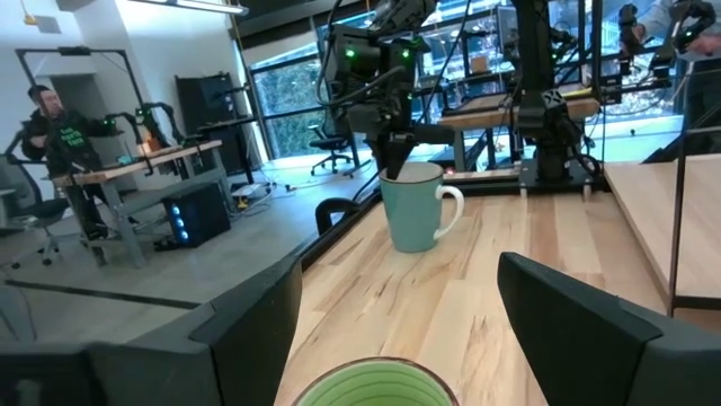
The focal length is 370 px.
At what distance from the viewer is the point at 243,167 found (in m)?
4.77

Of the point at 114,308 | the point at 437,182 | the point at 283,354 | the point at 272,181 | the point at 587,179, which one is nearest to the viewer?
the point at 283,354

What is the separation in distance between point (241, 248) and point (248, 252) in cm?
14.5

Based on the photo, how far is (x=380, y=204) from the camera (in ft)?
2.66

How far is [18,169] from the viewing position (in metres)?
3.50

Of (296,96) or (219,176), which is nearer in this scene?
(219,176)

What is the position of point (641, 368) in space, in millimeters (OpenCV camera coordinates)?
(44, 26, 57)

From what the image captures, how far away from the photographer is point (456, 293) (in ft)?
1.43

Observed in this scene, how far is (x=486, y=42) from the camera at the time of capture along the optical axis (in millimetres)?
3626

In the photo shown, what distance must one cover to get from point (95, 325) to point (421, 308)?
2.62m

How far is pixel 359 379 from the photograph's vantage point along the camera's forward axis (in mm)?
202

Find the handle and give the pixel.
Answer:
[453, 211]

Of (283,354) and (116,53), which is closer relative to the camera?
(283,354)

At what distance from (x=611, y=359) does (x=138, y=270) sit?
3.58 metres

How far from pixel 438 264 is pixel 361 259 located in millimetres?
124

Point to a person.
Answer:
(51, 125)

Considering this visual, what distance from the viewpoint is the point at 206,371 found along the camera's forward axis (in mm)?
57

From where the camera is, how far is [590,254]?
46.0 cm

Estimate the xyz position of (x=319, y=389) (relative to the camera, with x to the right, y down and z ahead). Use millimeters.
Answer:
(-24, 97, 193)
